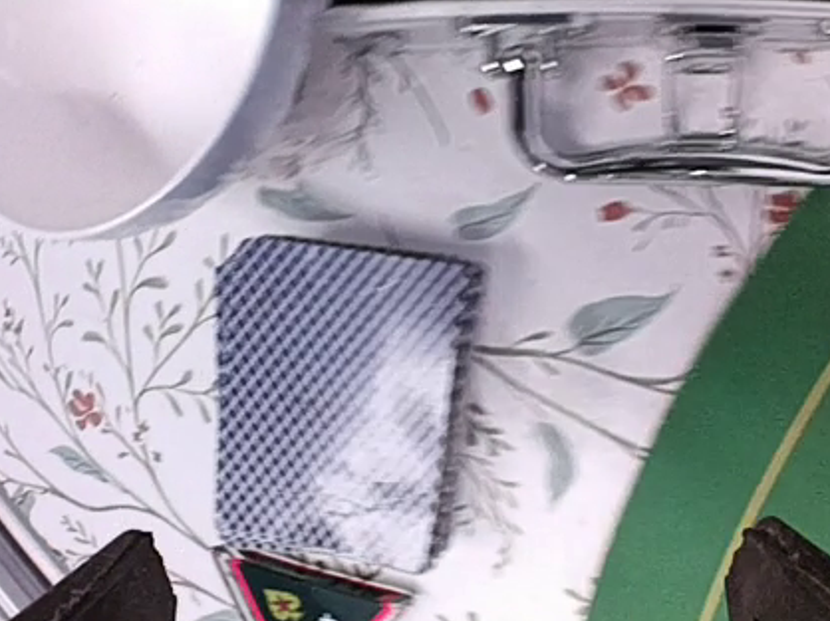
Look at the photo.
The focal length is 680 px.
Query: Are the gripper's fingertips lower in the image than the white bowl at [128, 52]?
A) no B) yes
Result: B
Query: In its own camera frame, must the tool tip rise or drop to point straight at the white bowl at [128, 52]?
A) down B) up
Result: B
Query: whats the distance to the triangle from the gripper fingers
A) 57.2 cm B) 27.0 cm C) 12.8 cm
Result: C
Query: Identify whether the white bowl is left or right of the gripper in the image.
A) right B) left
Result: B
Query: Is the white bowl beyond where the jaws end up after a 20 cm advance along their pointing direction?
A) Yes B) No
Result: B
